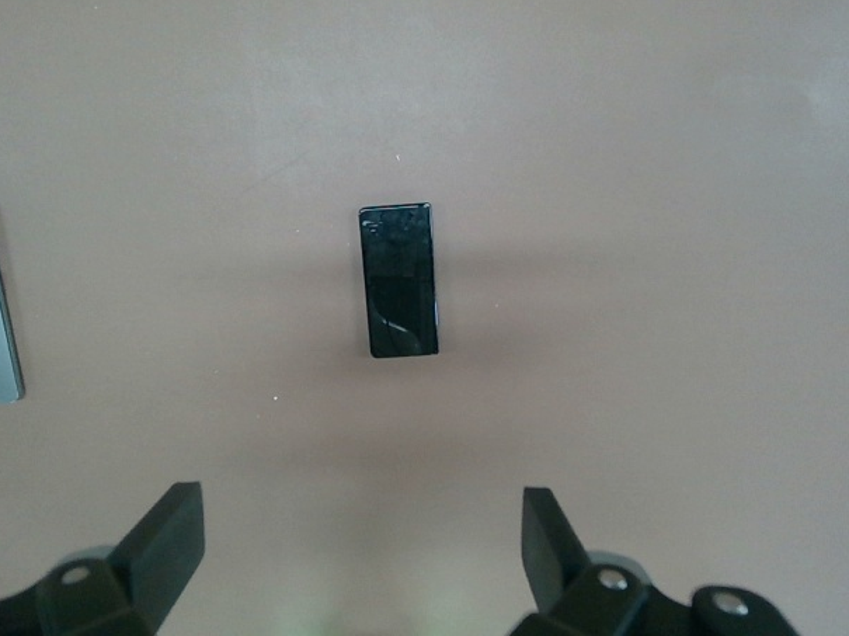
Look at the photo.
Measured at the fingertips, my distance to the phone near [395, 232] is 40.4 centimeters.
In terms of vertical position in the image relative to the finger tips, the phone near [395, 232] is further up.
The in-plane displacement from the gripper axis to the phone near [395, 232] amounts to 0.6 centimeters right and 8.4 centimeters up.
